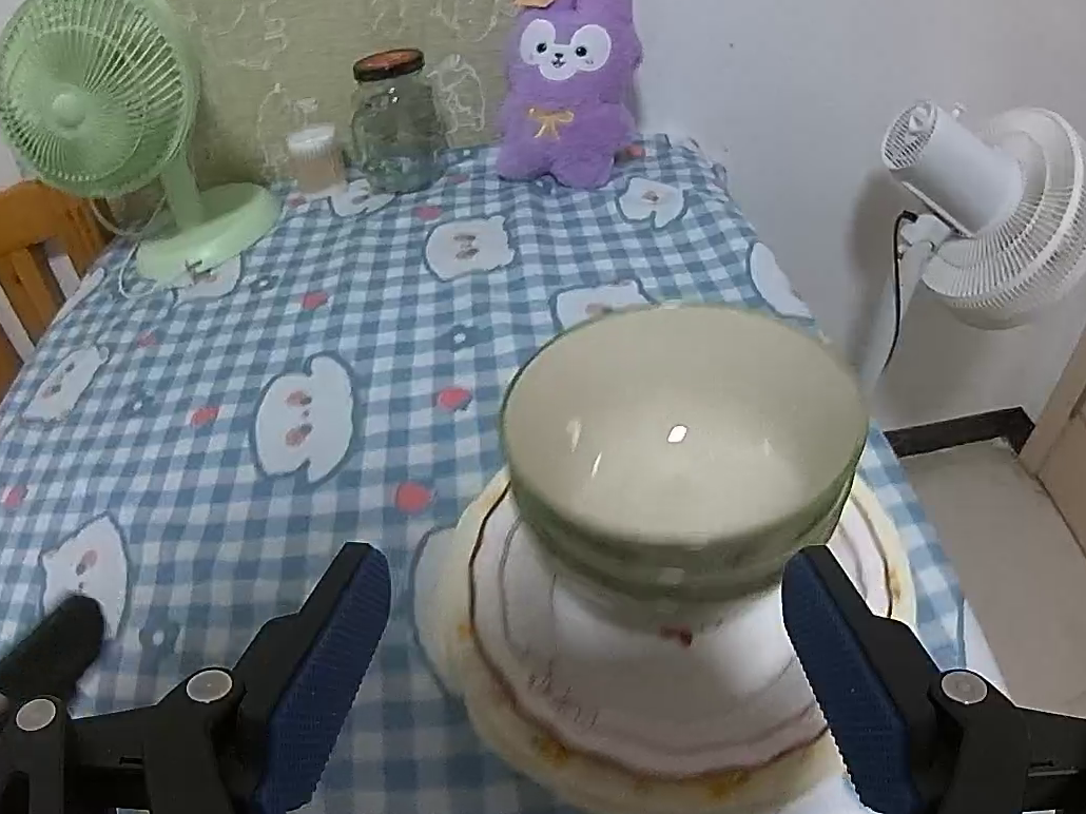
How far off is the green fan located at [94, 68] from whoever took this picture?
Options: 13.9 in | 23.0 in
13.9 in
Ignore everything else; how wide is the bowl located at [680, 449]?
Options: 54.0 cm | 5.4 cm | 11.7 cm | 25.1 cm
11.7 cm
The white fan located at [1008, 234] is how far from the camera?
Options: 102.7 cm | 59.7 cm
59.7 cm
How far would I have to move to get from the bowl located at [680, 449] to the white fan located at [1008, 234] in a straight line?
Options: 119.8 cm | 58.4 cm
58.4 cm
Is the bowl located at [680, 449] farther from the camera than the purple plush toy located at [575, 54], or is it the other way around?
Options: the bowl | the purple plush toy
the purple plush toy
